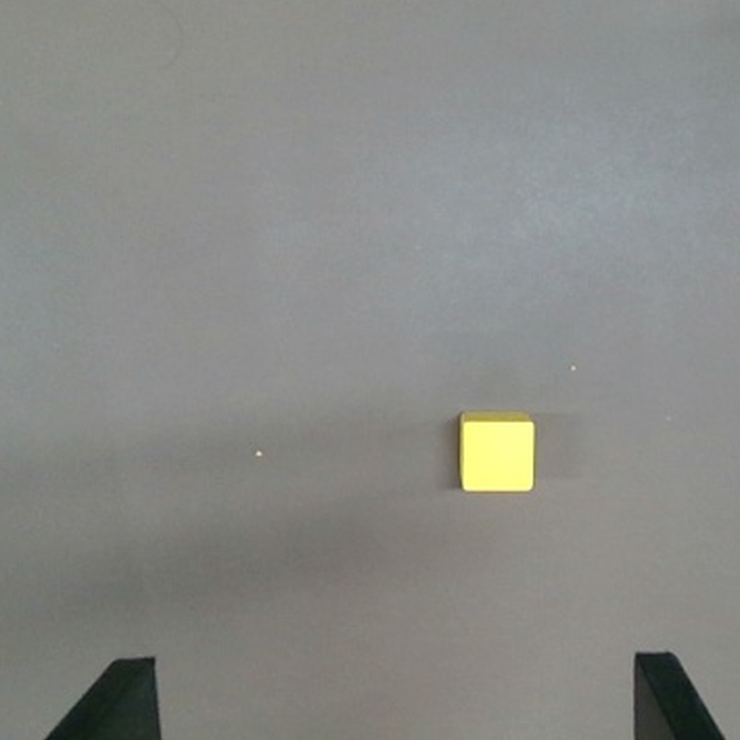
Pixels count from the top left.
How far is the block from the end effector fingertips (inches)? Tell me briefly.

I estimate 16.3 in.

